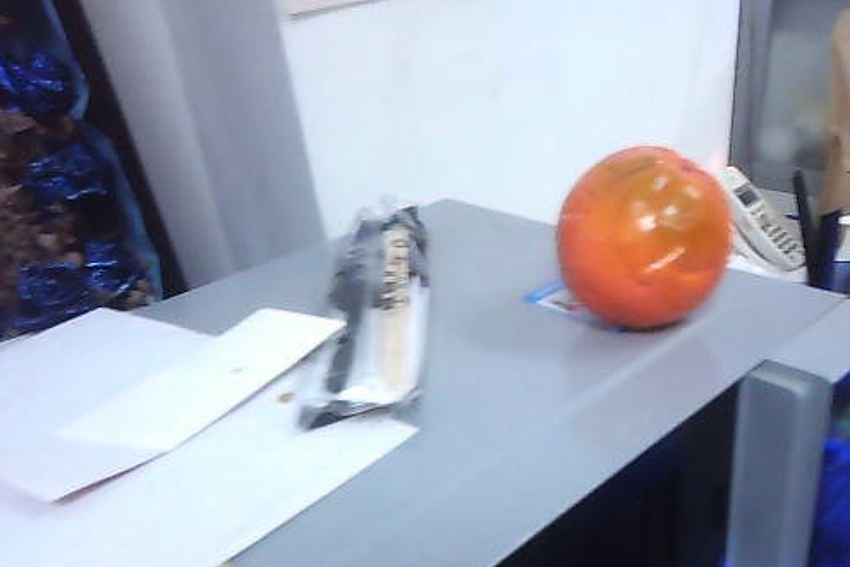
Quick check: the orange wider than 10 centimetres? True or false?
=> False.
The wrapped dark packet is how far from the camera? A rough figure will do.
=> 37 centimetres.
